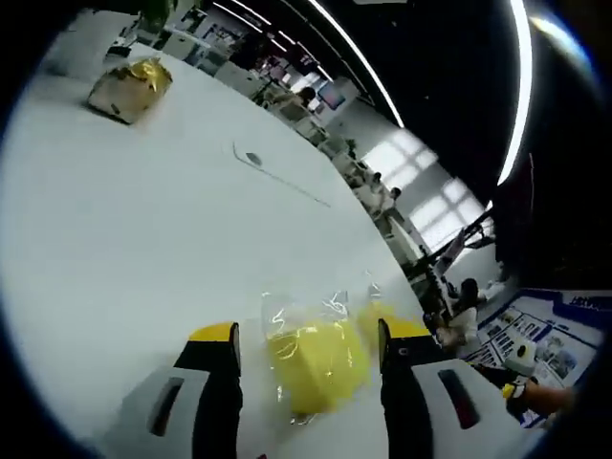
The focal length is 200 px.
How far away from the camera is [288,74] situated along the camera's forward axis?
2629mm

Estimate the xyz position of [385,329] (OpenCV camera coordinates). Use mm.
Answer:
(38, 50, 87)

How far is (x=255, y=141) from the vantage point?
44.3 cm

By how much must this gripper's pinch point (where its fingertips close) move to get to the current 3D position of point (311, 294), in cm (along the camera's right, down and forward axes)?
(0.4, 3.0, 12.1)

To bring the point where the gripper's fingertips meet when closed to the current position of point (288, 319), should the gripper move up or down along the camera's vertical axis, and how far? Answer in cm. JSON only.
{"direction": "down", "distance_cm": 4.1}

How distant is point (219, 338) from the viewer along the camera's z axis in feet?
0.260

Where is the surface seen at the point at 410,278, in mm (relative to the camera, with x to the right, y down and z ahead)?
(533, 262, 960)

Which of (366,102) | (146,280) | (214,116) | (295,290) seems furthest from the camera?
(366,102)

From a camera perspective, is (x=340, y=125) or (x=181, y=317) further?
(x=340, y=125)

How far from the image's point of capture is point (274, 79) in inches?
98.94

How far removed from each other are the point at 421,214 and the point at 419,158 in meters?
1.544

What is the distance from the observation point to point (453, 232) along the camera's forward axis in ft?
12.532

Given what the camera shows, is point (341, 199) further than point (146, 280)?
Yes

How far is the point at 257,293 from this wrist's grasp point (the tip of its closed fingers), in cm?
7.6

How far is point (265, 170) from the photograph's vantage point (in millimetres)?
376

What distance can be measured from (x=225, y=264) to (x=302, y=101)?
2.776 m

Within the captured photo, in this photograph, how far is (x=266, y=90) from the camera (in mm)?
2693

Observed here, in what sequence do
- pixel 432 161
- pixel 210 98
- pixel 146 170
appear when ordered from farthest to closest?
1. pixel 432 161
2. pixel 210 98
3. pixel 146 170

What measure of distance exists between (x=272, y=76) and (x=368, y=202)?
2.878 meters

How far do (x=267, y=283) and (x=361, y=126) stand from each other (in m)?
6.474

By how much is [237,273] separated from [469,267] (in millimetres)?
4858

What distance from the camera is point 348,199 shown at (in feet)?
2.658

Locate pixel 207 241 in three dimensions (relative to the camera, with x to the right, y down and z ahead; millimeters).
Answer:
(-97, 11, 174)

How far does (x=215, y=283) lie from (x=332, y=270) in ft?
0.692

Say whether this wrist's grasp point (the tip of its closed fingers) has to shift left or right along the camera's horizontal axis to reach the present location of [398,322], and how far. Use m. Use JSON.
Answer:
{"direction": "right", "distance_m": 0.049}

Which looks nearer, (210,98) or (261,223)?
(261,223)

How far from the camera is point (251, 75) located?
6.745 feet
